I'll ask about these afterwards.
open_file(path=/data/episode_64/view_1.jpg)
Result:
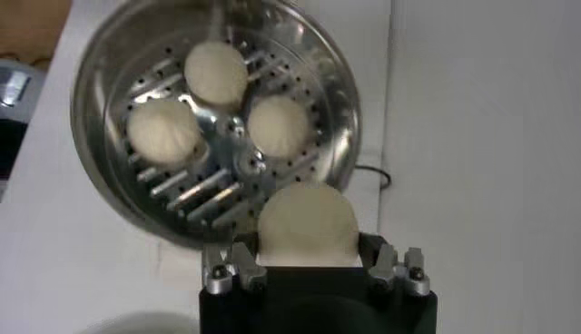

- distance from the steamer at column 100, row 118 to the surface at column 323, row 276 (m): 0.302
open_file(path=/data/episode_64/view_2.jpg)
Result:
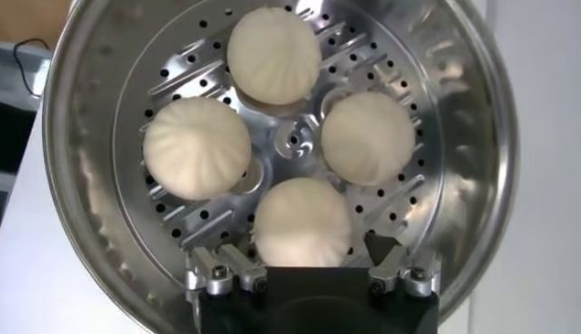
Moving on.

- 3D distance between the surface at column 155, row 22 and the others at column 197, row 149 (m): 0.117
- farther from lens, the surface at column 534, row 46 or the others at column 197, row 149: surface at column 534, row 46
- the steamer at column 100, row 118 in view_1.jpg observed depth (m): 0.326
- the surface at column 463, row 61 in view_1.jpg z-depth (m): 0.699
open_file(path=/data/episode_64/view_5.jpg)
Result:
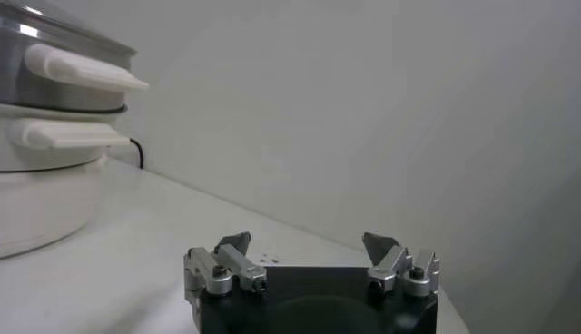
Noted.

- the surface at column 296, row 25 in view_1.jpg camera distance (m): 0.374
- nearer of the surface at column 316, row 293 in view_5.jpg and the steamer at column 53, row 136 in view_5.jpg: surface at column 316, row 293 in view_5.jpg
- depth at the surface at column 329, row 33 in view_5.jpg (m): 0.516
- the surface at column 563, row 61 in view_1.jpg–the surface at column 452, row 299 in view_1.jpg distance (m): 0.700
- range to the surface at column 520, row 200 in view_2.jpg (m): 0.443
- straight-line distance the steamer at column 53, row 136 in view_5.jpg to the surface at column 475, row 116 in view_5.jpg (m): 0.552
